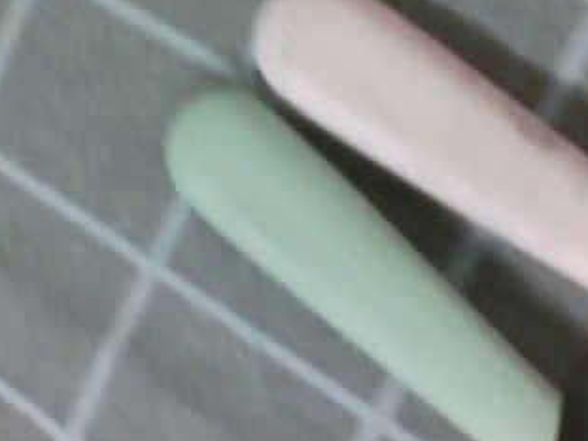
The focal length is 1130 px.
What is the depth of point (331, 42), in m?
0.194
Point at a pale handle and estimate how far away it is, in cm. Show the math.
Position in the image: (252, 176)
Edges: (338, 329), (412, 248)
Span in the image = √((412 − 338)² + (329 − 248)²) = 110 px
Actual span ≈ 2.0 cm
Distance from the camera = focal length × actual span ÷ span in the image = 1130 × 2.0 ÷ 110 = 20.5 cm
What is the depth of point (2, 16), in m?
0.246
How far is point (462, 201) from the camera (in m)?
0.187
